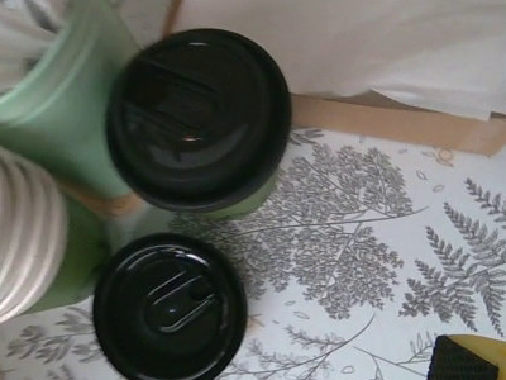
Turned a quarter turn counterclockwise, would the cardboard carrier sit above the black lid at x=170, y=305 in the picture?
Answer:
yes
To line the cardboard carrier up vertically with the black lid in the picture, must the cardboard carrier slide to the left?
Answer:
yes
